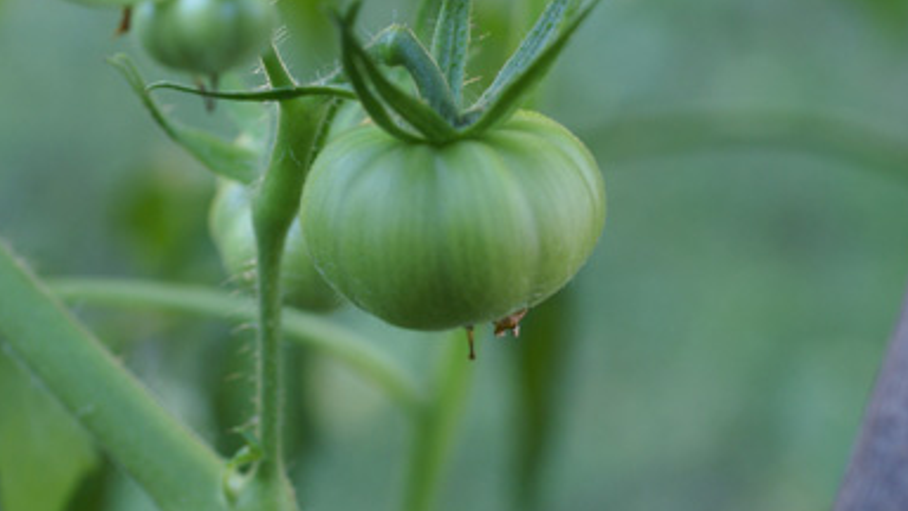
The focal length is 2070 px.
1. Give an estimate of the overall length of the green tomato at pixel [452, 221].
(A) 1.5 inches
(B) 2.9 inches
(A)
